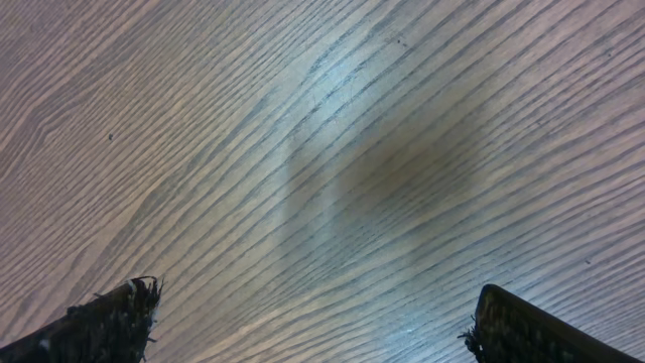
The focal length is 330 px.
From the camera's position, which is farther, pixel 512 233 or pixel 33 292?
pixel 33 292

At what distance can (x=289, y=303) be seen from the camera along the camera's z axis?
0.231 meters

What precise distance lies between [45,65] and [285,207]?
0.651 feet

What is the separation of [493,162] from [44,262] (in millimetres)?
341

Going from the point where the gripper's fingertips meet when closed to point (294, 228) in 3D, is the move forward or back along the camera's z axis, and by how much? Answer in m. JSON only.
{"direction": "forward", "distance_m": 0.125}

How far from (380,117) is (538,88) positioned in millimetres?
88

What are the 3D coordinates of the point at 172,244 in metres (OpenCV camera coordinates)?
(-0.107, 0.047, 0.238)

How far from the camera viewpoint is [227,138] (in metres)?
0.217

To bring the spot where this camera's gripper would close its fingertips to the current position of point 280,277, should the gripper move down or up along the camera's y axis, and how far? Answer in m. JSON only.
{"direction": "down", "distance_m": 0.033}

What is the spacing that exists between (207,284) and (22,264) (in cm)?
16.4

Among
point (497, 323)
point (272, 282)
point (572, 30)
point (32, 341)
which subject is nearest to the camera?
point (32, 341)

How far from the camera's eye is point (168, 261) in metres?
0.242

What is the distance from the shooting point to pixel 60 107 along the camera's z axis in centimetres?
23.4

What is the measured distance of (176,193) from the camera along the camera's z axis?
23.0 centimetres

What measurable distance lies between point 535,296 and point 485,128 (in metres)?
0.110

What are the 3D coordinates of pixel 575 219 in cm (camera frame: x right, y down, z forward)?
(15.0, 2.3, 18.9)

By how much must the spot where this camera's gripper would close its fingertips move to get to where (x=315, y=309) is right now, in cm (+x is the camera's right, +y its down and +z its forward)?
(-0.2, 5.5, 13.3)

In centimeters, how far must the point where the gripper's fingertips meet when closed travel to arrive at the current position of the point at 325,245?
12.4

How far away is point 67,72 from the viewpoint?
228mm

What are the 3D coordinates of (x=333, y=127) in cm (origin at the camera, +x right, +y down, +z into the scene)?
(0.8, -3.2, 20.4)

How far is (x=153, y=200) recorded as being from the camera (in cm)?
23.4

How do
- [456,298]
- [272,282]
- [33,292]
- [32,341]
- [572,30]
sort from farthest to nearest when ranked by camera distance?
[33,292]
[272,282]
[456,298]
[572,30]
[32,341]

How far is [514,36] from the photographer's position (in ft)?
0.583

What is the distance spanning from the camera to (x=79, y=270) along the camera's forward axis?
0.844 feet

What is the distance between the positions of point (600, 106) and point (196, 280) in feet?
0.910

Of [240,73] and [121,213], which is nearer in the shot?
[240,73]

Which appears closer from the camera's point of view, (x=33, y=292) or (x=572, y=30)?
(x=572, y=30)
